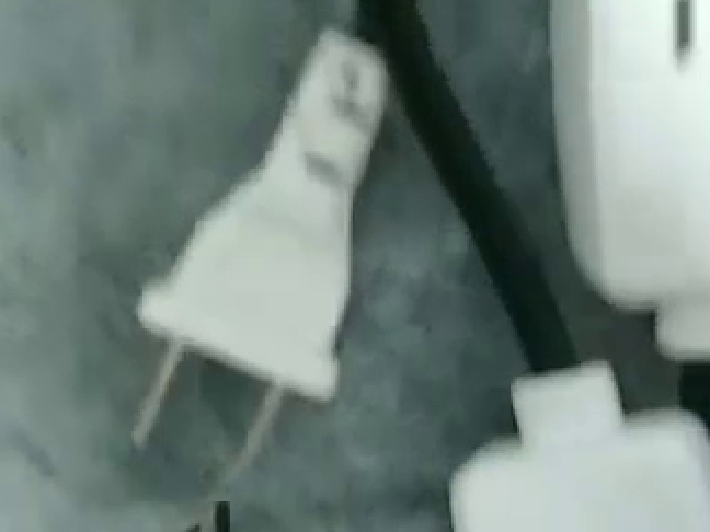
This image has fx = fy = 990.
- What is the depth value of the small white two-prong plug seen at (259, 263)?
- Roughly 112 millimeters
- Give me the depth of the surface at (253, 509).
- Roughly 126 millimeters
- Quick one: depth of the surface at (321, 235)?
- Roughly 114 millimeters
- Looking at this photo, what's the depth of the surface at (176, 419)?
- Roughly 124 millimeters
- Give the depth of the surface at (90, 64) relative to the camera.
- Roughly 121 millimeters
